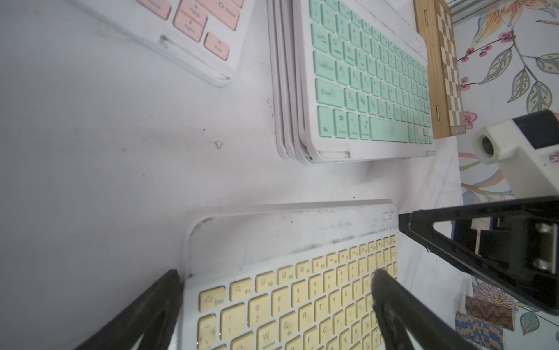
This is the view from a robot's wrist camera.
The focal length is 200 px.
What's the tool-frame vertical offset between the gripper's line and the mint keyboard at (371, 80)? Use inches.
=> 3.0 up
To line the hand up with the mint-green-keyed slim keyboard at (362, 115), how far left or right, and how far up or down? Use inches.
=> 2.6 to the right and 2.1 up
Given the gripper's current pointing direction, how far ahead of the fingertips is the mint keyboard at (371, 80)? Use inches. Leave out the unit.
=> 4.8
camera to the mint-green-keyed slim keyboard at (362, 115) distance pls
Use inches. Leave out the unit.
=> 6.1
